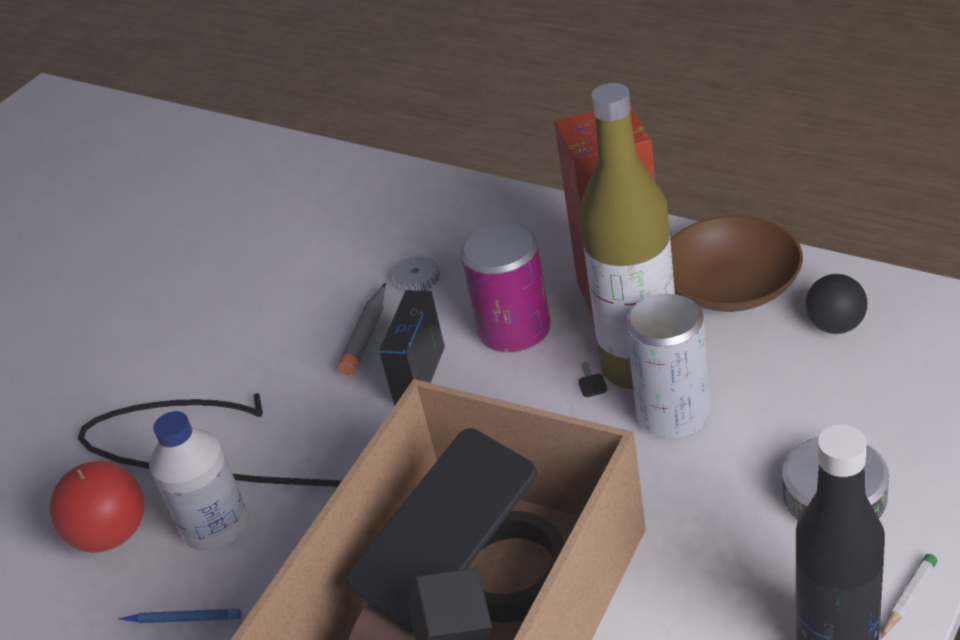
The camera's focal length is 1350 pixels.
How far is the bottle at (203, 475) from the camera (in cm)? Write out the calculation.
Physical size ≈ 6.1 cm
Endpoints: (161, 494), (228, 465)
Size in pixels = √((228 - 161)² + (494 - 465)²) = 73 px
Distance = focal length × physical size / size in pixels = 1350 × 6.1 / 73 = 112.8 cm
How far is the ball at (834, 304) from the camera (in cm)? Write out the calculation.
Physical size ≈ 5.5 cm
Endpoints: (805, 304), (867, 304)
Size in pixels = 867 - 805 = 62 px
Distance = focal length × physical size / size in pixels = 1350 × 5.5 / 62 = 119.8 cm
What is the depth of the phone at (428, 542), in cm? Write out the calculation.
Physical size ≈ 15.8 cm
Endpoints: (377, 608), (505, 447)
Size in pixels = √((505 - 377)² + (608 - 447)²) = 206 px
Distance = focal length × physical size / size in pixels = 1350 × 15.8 / 206 = 103.5 cm
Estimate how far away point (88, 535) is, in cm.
117.1
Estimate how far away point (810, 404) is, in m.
1.214
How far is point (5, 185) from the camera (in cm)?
171.3
